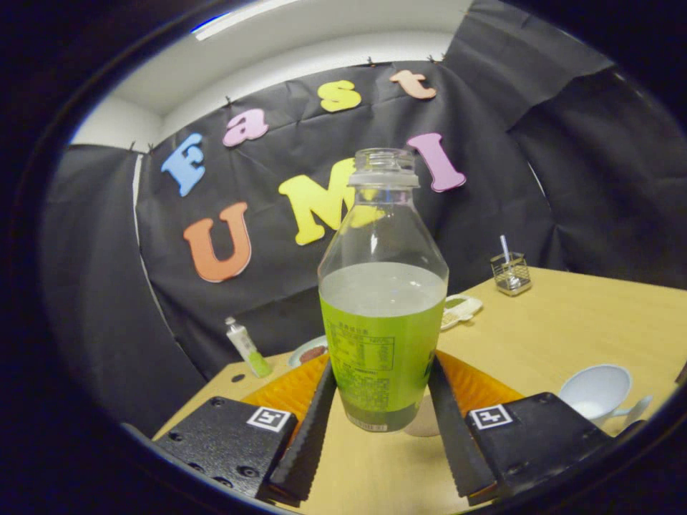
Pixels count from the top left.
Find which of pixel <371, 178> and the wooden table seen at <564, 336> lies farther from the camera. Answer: The wooden table seen at <564, 336>.
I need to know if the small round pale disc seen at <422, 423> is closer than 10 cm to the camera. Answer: No.
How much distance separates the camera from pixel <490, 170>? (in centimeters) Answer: Around 70.1 cm.
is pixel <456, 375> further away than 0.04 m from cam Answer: Yes.
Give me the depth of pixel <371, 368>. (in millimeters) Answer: Around 95 mm.
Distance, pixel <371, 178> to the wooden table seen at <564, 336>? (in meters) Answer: Around 0.374 m.
